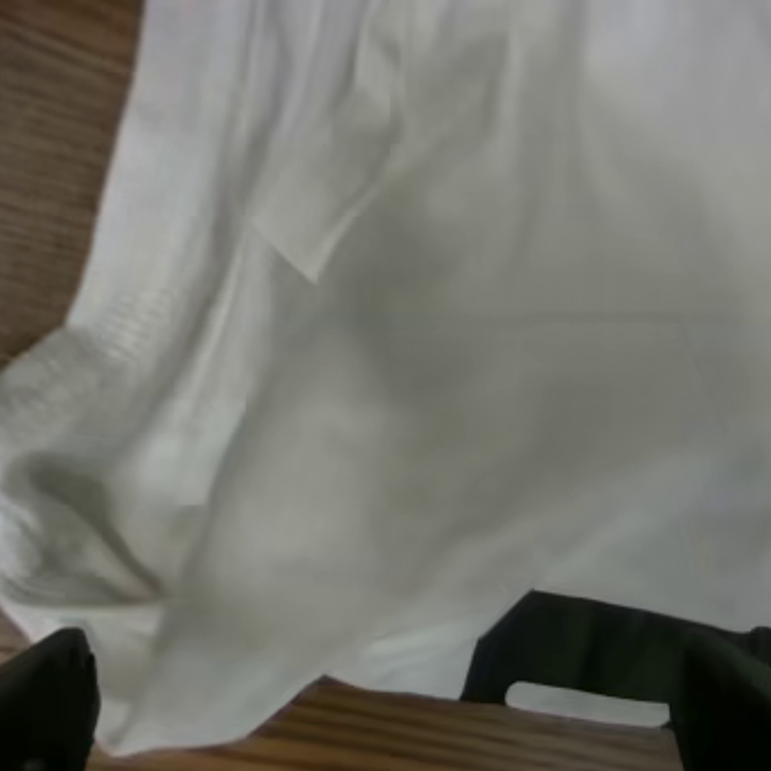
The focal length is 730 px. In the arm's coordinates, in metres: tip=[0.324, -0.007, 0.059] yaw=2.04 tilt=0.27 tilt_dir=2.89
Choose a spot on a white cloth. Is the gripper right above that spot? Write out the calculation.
White cloth: at (594, 300)
Where the gripper would land: (327, 472)
Gap right in the picture ≈ 0.062 m
Gap up in the picture ≈ 0.038 m
Picture right, in the arm's axes = (cos(yaw), sin(yaw)) = (cos(2.04), sin(2.04)) = (-0.452, 0.892)
Picture up, in the arm's axes = (-sin(yaw), cos(yaw)) = (-0.892, -0.452)
Move = gap right × picture right + gap up × picture up = 0.062 × (-0.452, 0.892) + 0.038 × (-0.892, -0.452) = (-0.062, 0.038) m
Goal = tip + move = (0.324, -0.007) + (-0.062, 0.038) = (0.262, 0.031) m
Length of the move = √((-0.062)² + 0.038²) = 0.073 m
Lined up (within 0.02 m)? 0.073 ≥ 0.02, so no
